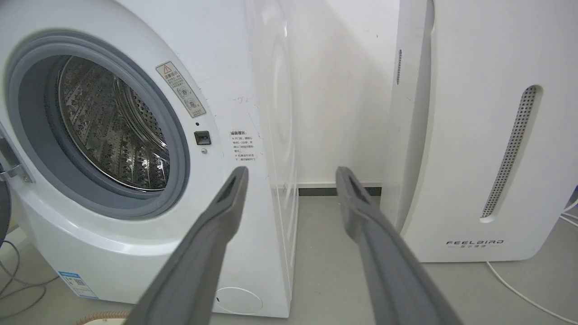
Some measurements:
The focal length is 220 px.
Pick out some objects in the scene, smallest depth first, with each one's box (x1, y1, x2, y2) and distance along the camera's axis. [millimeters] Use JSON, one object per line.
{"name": "white air purifier", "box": [381, 0, 578, 262], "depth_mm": 450}
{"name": "white washing machine", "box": [0, 0, 298, 317], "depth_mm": 716}

